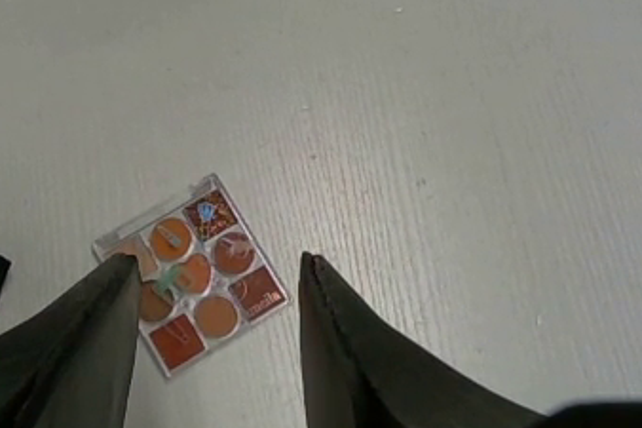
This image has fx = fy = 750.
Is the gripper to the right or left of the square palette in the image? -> right
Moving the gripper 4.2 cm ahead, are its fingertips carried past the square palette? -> No
